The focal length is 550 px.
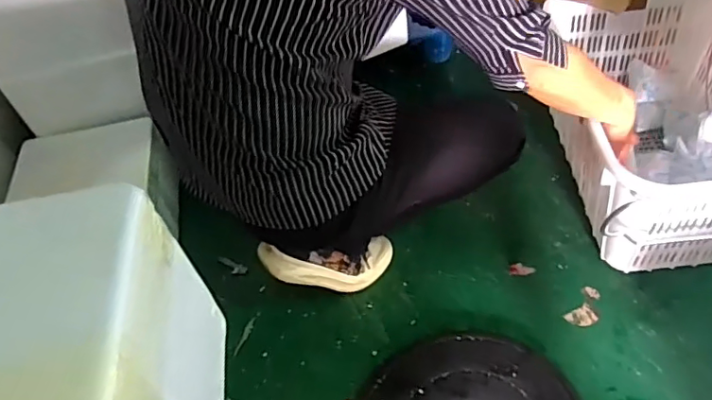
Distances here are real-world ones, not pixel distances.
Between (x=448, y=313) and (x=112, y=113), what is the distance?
0.856 m

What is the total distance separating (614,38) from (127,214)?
119.6 cm

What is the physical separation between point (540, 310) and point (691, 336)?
270 mm

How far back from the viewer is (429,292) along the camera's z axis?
1.054 m

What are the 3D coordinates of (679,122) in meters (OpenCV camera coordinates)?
(0.715, -0.171, 1.111)

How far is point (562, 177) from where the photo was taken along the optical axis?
1.147 m

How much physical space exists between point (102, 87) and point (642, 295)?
46.90 inches

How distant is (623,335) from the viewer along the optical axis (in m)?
0.934

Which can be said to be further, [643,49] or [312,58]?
[643,49]

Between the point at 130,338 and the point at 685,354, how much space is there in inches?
36.84

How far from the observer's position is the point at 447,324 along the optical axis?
0.994 m

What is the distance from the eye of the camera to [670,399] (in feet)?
2.795

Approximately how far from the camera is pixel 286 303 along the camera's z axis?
1102 millimetres

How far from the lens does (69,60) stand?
1211 millimetres

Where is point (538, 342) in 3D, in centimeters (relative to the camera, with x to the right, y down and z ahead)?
(32.4, 25.2, 93.6)

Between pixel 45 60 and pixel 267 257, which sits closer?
pixel 267 257

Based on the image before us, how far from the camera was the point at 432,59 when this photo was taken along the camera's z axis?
1.527 metres

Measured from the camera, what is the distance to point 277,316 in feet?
3.531

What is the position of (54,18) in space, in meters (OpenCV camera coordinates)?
(-0.581, -0.358, 1.156)

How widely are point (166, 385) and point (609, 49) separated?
122.6 centimetres

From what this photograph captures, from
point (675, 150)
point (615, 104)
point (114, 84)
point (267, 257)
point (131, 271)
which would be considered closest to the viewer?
point (131, 271)

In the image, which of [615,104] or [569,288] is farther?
[569,288]

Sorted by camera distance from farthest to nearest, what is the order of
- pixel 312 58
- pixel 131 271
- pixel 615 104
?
pixel 615 104, pixel 312 58, pixel 131 271
